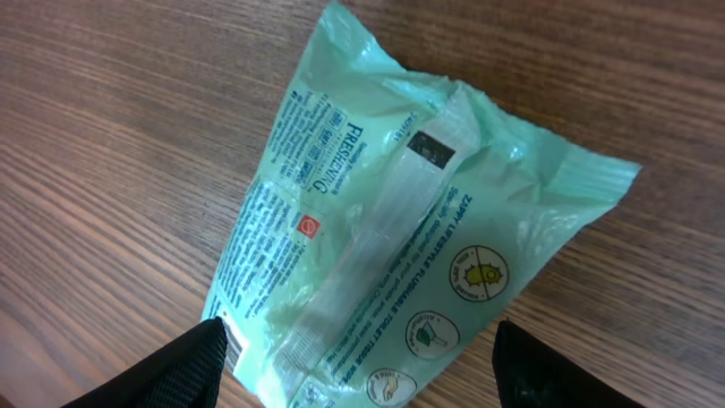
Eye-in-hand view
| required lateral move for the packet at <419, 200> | right |
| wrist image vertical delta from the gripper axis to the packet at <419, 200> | 38 mm up |
